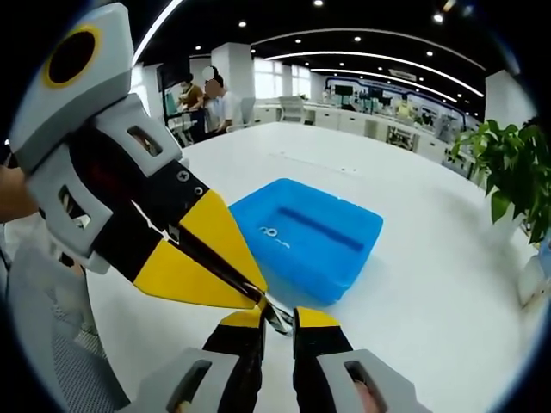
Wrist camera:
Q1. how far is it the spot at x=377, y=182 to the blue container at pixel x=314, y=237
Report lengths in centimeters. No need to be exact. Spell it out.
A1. twenty-seven centimetres

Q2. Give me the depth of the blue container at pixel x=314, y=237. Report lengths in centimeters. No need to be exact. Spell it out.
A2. twenty-five centimetres

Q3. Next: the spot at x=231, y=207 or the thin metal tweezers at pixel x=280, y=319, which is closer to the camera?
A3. the thin metal tweezers at pixel x=280, y=319

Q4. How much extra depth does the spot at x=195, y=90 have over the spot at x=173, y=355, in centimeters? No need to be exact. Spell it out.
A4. one hundred sixty-four centimetres

